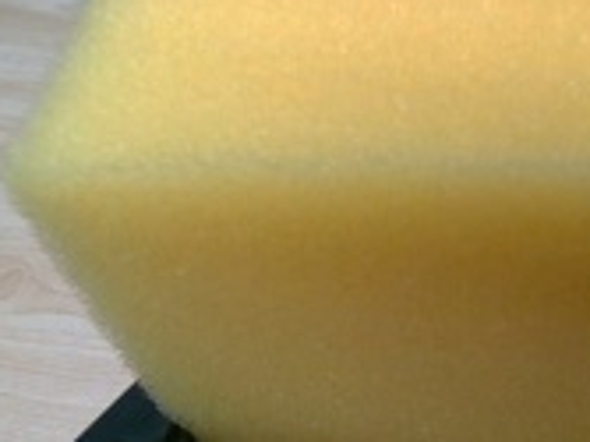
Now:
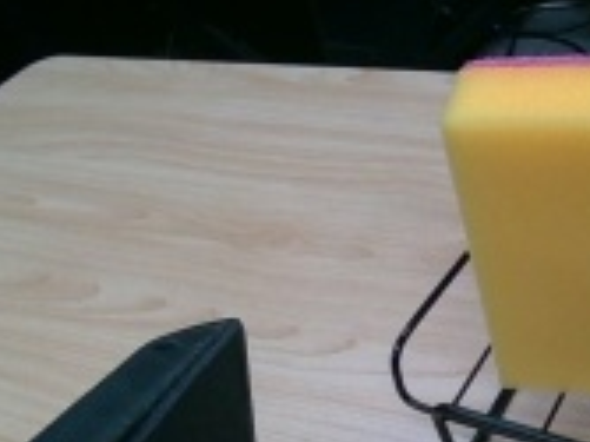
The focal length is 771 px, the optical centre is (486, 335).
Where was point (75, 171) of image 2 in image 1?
out of view
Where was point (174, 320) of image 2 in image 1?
out of view
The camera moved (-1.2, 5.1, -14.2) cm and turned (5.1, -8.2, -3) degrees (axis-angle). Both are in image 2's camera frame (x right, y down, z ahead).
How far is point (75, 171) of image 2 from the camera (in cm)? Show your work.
In image 1: out of view, so can't triangulate
Depth by eye: about 51.9 cm
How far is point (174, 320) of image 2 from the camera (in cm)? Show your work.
In image 1: out of view, so can't triangulate
Depth by eye: about 39.1 cm
